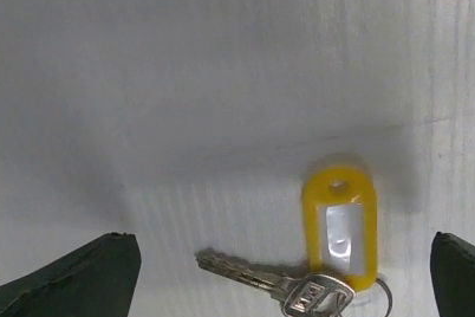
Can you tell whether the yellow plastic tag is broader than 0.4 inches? yes
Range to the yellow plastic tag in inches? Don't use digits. six inches
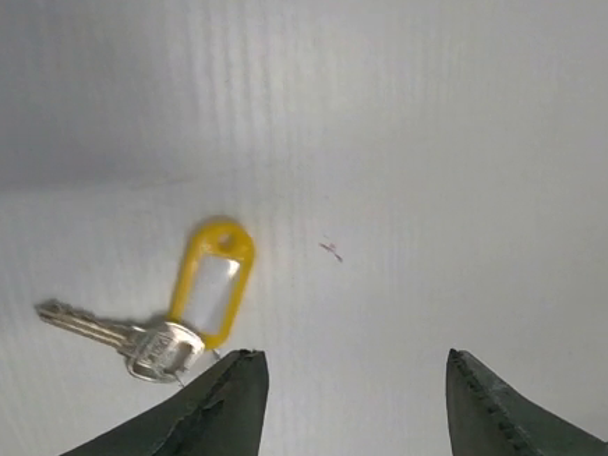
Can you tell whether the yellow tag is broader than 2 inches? no
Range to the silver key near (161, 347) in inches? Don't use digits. eight inches
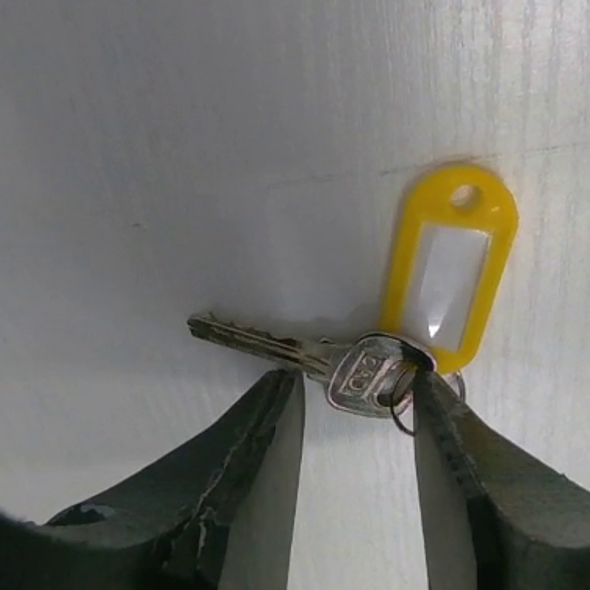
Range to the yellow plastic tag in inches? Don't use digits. five inches
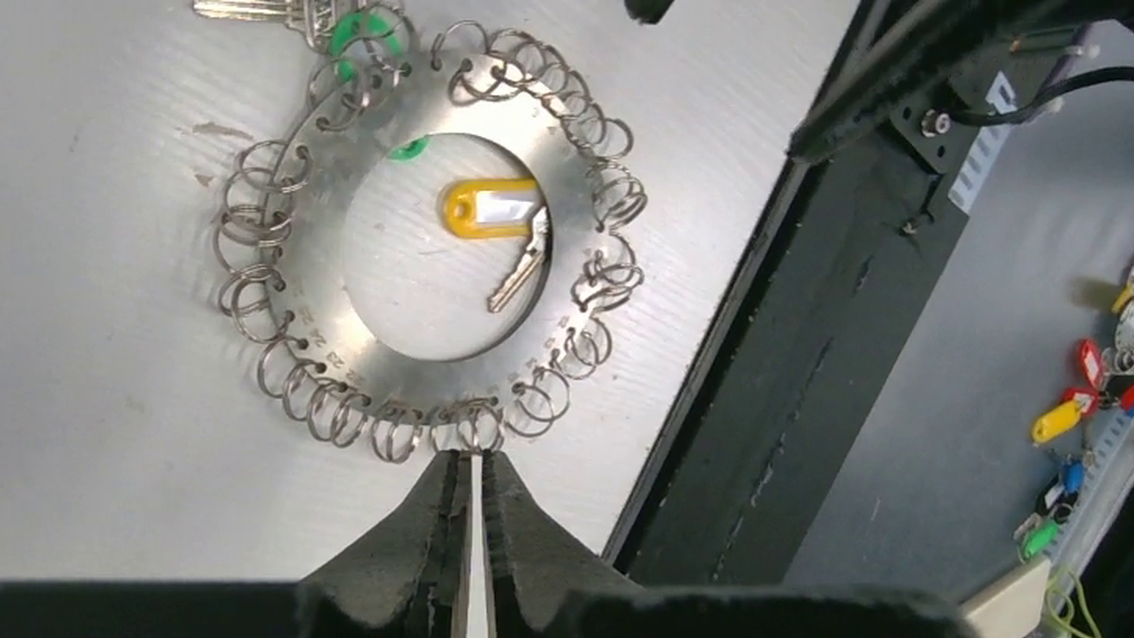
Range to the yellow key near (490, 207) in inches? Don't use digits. ten inches
